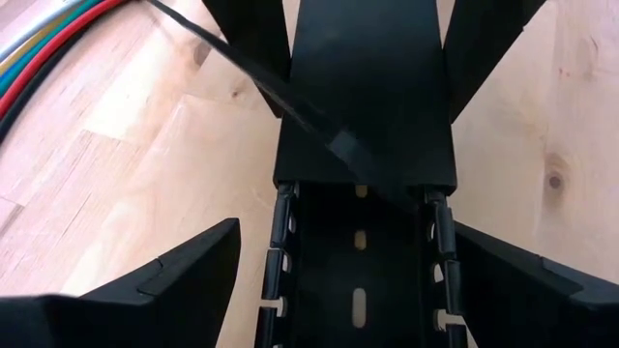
The surface at (120, 266) — depth?
(A) 11 inches (B) 5 inches (C) 1 inch (D) 3 inches
Answer:
B
Which one is closer to the lens, the surface at (234, 293) or the surface at (66, 172), in this image?
(A) the surface at (66, 172) (B) the surface at (234, 293)
Answer:
B
The surface at (74, 201) — depth?
(A) 4 inches (B) 9 inches (C) 6 inches (D) 2 inches
Answer:
C
What is the depth value of the surface at (421, 50)?
(A) 2 inches (B) 4 inches
Answer:
B
